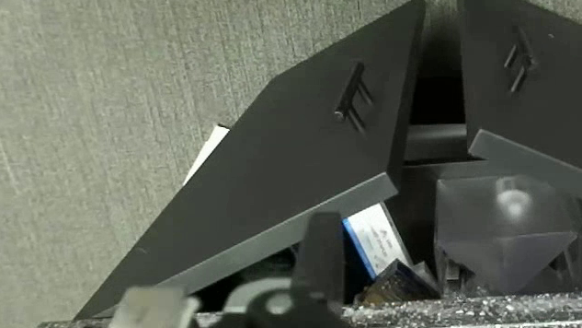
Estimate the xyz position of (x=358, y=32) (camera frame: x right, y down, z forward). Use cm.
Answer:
(10.3, -20.0, 102.8)

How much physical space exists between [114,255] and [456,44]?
0.87 m

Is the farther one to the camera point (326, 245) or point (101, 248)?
point (101, 248)

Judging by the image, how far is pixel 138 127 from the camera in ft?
4.65

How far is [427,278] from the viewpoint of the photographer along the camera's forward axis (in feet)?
2.63

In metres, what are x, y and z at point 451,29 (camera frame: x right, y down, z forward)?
(0.289, -0.244, 1.191)

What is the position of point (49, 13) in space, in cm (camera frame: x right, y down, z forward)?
(-44.4, -28.2, 136.8)

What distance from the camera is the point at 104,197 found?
1501 mm

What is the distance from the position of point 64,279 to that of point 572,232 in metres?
1.26

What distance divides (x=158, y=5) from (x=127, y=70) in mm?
146

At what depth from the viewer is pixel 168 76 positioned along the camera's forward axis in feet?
4.46

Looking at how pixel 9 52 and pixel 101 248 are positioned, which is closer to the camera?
pixel 9 52

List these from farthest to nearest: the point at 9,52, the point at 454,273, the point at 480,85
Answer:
1. the point at 9,52
2. the point at 454,273
3. the point at 480,85

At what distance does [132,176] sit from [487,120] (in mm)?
1115

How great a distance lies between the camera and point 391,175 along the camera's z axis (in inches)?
19.04

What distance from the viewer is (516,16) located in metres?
0.87

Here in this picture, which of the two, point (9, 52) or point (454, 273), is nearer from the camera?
point (454, 273)

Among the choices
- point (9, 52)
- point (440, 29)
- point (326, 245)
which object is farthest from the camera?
point (9, 52)

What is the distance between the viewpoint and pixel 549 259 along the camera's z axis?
0.66 meters

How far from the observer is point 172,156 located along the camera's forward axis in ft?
4.68

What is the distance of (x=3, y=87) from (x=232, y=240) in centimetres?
106.1

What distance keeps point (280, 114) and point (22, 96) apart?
2.812ft

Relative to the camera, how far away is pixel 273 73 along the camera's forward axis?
1.30 meters
